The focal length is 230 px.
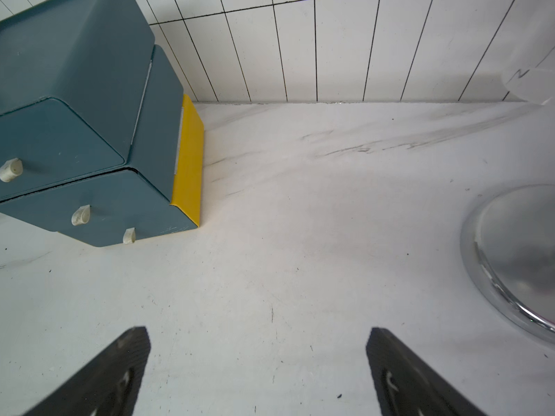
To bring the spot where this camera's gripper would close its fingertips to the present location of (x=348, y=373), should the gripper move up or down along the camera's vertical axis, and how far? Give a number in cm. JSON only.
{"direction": "down", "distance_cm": 10.4}

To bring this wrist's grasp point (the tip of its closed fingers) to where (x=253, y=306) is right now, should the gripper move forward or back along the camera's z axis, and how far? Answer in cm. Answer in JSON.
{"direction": "forward", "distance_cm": 18.9}

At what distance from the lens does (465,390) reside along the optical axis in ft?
0.730

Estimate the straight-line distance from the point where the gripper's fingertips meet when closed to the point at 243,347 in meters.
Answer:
0.201

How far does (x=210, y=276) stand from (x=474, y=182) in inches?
13.83

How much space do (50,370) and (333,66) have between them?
1.904 feet

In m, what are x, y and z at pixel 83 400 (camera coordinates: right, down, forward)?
(-0.053, 0.049, 0.059)

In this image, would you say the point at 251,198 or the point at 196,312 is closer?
the point at 196,312

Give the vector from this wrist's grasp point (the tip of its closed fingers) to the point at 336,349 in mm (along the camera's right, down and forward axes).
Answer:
(68, 88, 157)

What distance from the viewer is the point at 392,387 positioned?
88 millimetres

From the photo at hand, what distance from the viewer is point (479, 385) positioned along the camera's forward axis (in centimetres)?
22.3

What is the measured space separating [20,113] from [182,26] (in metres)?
0.303

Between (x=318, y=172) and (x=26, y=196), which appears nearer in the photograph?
(x=26, y=196)

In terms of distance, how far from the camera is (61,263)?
14.41 inches

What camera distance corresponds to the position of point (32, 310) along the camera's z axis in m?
0.336

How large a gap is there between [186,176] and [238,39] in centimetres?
22.4

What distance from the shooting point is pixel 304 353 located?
0.254 metres

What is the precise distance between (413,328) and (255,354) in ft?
0.550

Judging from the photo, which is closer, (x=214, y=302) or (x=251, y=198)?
(x=214, y=302)

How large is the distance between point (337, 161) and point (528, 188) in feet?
0.659

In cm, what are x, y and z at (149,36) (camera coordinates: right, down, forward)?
(-16.9, -21.1, 29.3)

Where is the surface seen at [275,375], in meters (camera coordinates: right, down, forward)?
(-0.003, 0.167, 0.250)

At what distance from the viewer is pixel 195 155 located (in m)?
0.368

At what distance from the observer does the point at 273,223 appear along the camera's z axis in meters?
0.329

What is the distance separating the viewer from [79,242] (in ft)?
1.243
